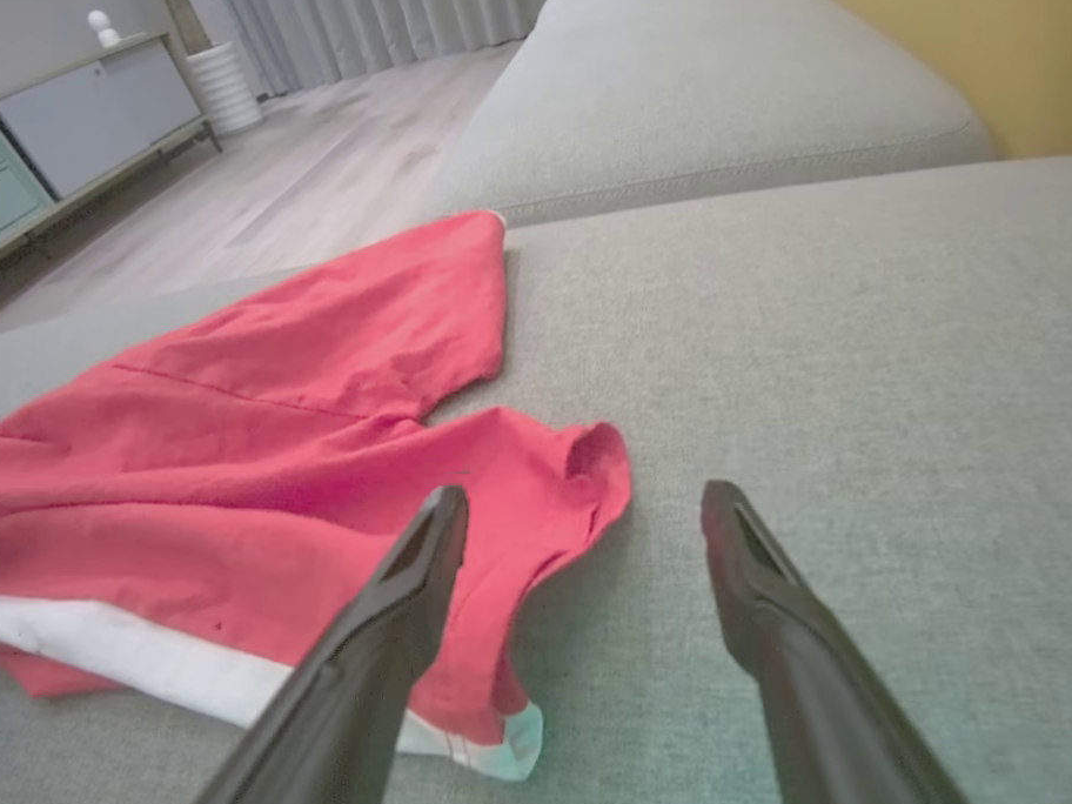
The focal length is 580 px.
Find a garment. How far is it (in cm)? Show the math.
Position in the image: (180, 506)
Opposite edges: (32, 692), (618, 434)
Span in the image = √((618 - 32)² + (692 - 434)²) = 640 px
Real span ≈ 22.1 cm
Distance = focal length · real span / span in the image = 580 · 22.1 / 640 = 20.0 cm
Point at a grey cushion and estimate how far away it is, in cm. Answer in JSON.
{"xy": [687, 92], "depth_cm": 57.5}
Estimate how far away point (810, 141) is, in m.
0.500
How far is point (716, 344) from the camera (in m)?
0.245
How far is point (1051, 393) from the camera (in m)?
0.197
